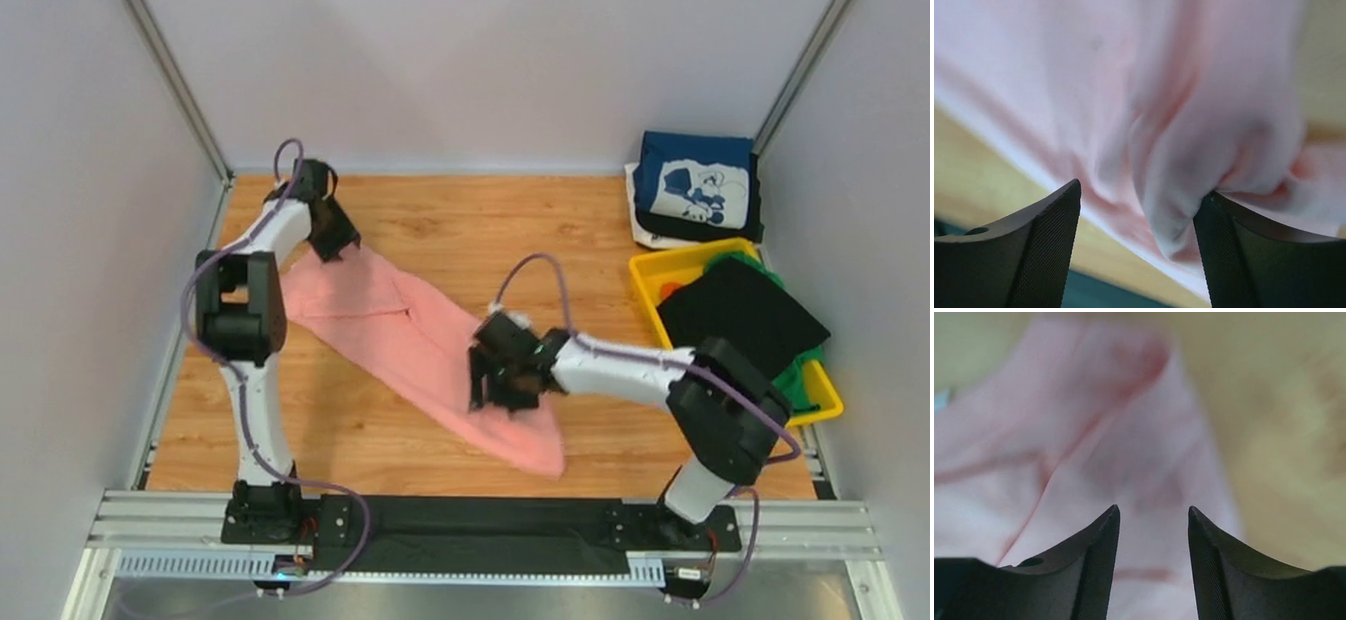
Compared with the fingertips, the pink cloth seen at (1069, 434) sits off to the side by 0.045 m to the left.
Along the tool axis, the pink cloth seen at (1069, 434) sits beyond the tool tip by 0.028 m.
